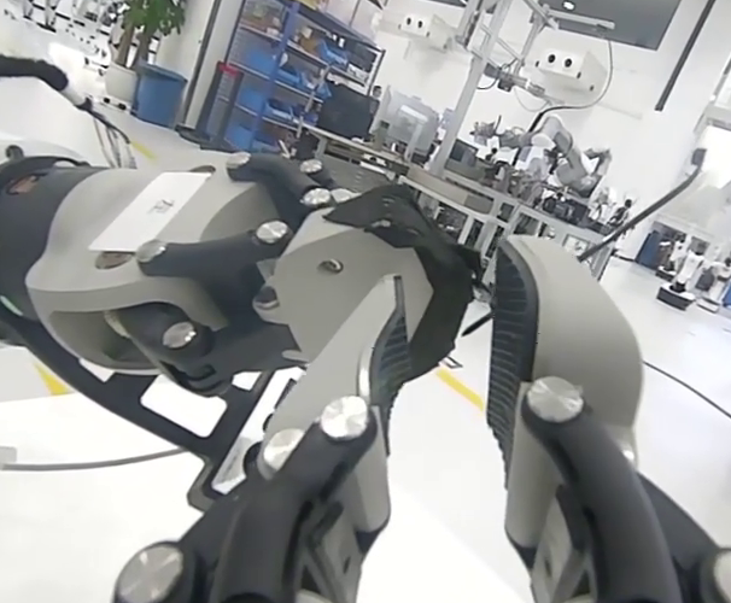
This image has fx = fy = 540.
0.6 ft — is the spot at (349, 437) closer than that to the camera? Write 1 for yes and 0 for no.

1

20 ft — is the spot at (491, 76) closer than that to the camera? Write 1 for yes and 0 for no.

1

3 ft — is the spot at (99, 525) closer than that to the camera? Write 1 for yes and 0 for no.

1

7 ft — is the spot at (477, 34) closer than that to the camera? Write 1 for yes and 0 for no.

0

0.2 ft — is the spot at (356, 358) closer than that to the camera? Write 1 for yes and 0 for no.

0

10 ft — is the spot at (224, 130) closer than that to the camera? Write 1 for yes and 0 for no.

0

how far apart the spot at (477, 34) and the spot at (491, 76)

1.8 ft

